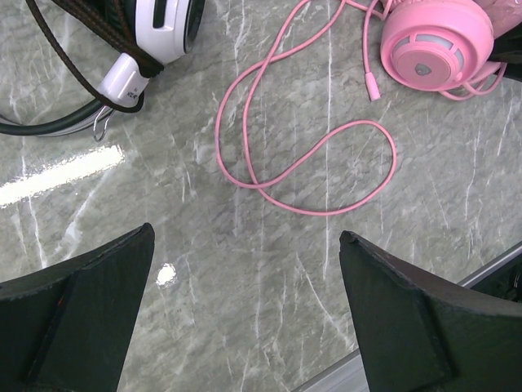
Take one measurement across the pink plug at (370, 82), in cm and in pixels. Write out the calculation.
Physical span ~ 3.2 cm
Edges: (367, 72), (376, 99)
Span in pixels = sqrt((376 - 367)**2 + (99 - 72)**2) = 28 px
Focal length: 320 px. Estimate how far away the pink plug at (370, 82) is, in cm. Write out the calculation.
Distance = focal length * physical span / span in pixels = 320 * 3.2 / 28 = 36.6 cm
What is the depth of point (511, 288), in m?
0.458
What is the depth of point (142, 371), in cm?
30.9
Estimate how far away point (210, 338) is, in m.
0.329
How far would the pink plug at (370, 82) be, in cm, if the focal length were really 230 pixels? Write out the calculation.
Distance = focal length * physical span / span in pixels = 230 * 3.2 / 28 = 26.3 cm
